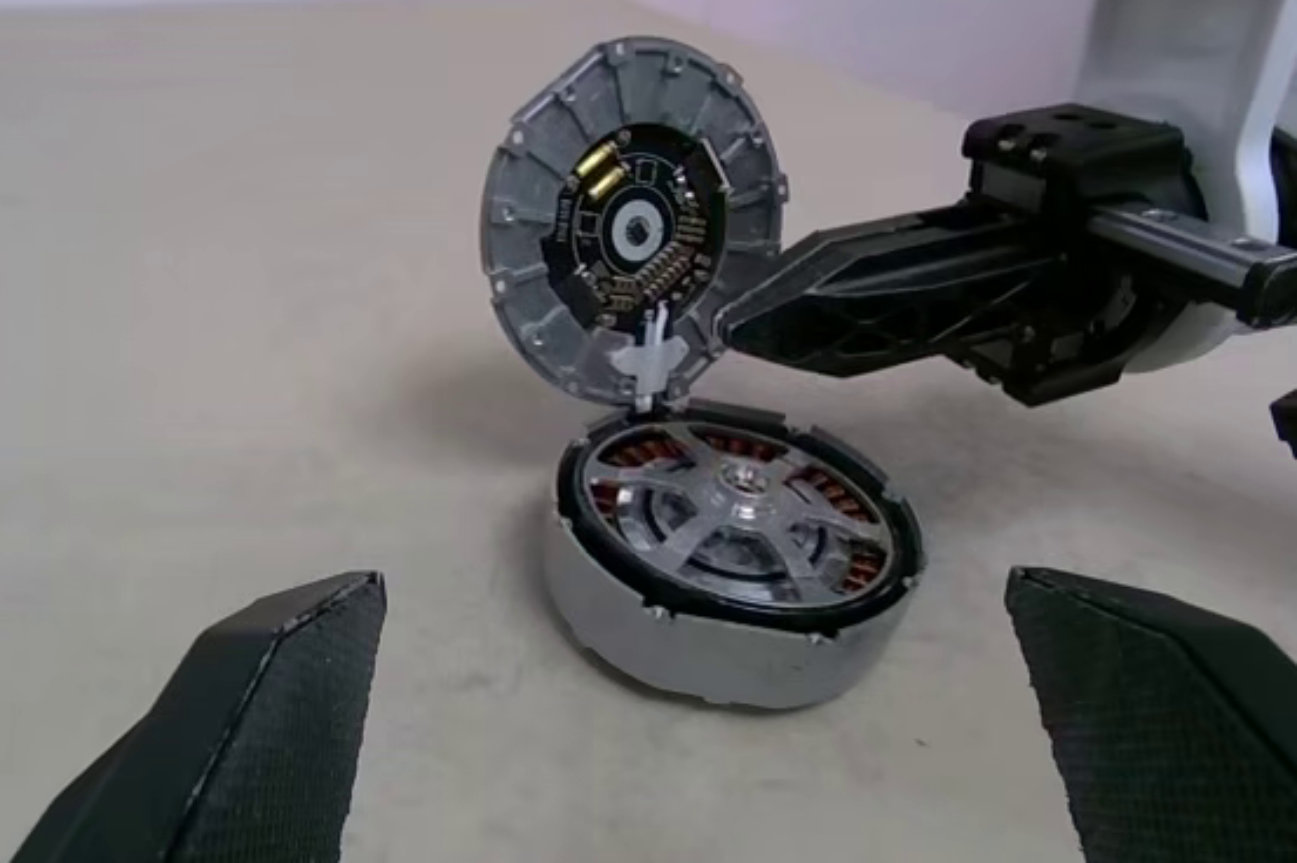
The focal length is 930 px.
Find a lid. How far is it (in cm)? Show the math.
Location: (636, 186)
Endpoints: (539, 374), (712, 62)
Apparent size = √((712 − 539)² + (374 − 62)²) = 357 px
Physical size ≈ 7.9 cm
Distance from the camera = focal length × physical size / apparent size = 930 × 7.9 / 357 = 20.6 cm
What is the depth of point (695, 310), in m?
0.225
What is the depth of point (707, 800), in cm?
18.8
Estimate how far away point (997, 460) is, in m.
0.301
